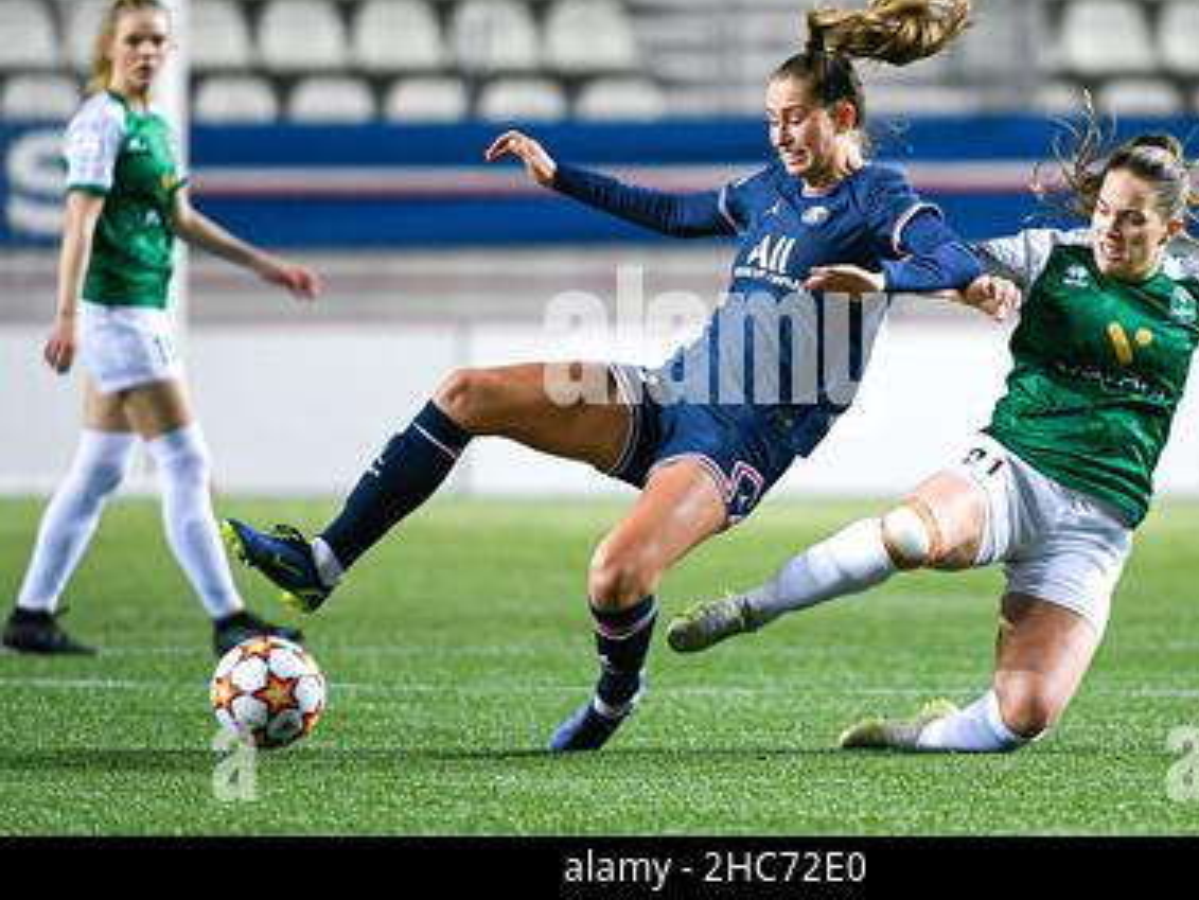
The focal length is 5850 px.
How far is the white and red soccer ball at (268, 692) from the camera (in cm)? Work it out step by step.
Endpoints: (208, 692), (328, 692)
Actual size ≈ 26.4 cm
Size in pixels = 328 - 208 = 120 px
Depth = focal length · actual size / size in pixels = 5850 · 26.4 / 120 = 1287.0 cm
